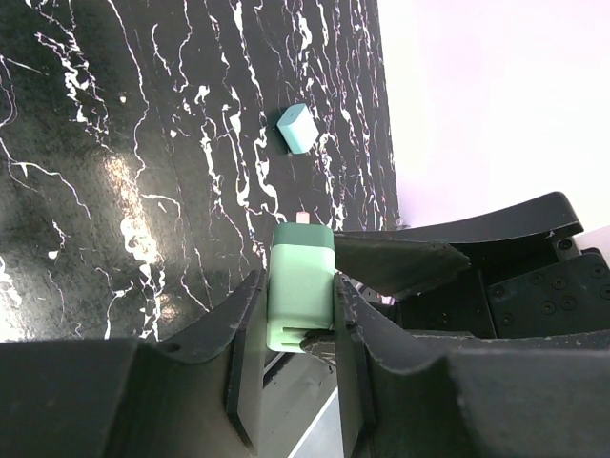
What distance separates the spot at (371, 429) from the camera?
about 6.5 centimeters

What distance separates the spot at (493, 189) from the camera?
about 72.4 centimeters

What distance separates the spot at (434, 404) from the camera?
about 4.2 centimeters

